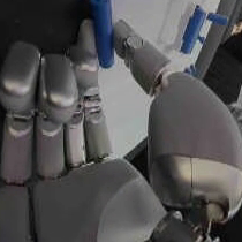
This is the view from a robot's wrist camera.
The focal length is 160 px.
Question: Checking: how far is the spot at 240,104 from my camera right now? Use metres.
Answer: about 0.360 metres

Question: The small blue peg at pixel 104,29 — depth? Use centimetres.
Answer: about 10.6 centimetres

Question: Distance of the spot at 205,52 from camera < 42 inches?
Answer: yes

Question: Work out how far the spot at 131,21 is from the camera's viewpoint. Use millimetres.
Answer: about 137 millimetres

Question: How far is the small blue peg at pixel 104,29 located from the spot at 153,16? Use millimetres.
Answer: about 82 millimetres

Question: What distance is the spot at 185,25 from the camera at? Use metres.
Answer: about 0.225 metres

